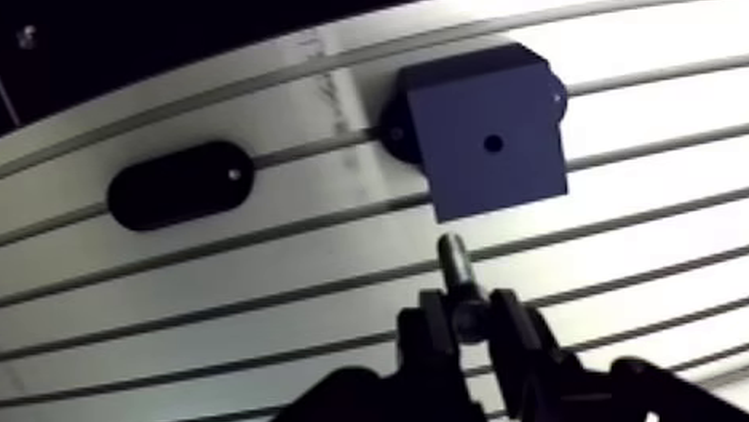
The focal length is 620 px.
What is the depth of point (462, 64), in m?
0.322
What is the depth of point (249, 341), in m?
0.450
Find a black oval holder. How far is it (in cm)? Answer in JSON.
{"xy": [179, 184], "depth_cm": 37.8}
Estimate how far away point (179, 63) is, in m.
0.358
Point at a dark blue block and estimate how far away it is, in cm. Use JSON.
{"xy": [484, 130], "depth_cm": 30.2}
